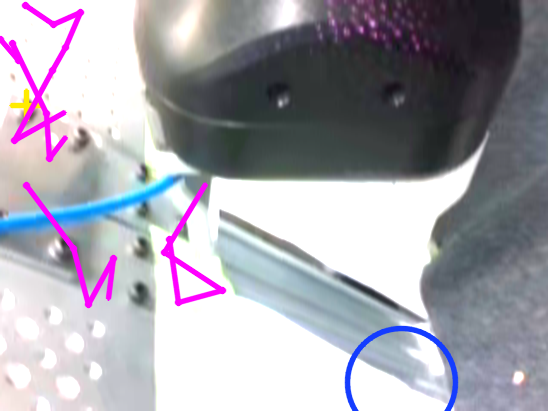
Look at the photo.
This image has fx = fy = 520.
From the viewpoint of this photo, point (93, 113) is 322 millimetres away.
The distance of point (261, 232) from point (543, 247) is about 283 millimetres.
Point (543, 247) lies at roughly 493 millimetres from the camera.
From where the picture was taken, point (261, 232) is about 390 millimetres away.
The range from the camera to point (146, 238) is 284 millimetres.
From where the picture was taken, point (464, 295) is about 529 millimetres away.
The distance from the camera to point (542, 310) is 465 millimetres.
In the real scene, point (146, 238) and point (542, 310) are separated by 366 millimetres, point to point.
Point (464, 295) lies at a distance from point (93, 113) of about 397 millimetres.
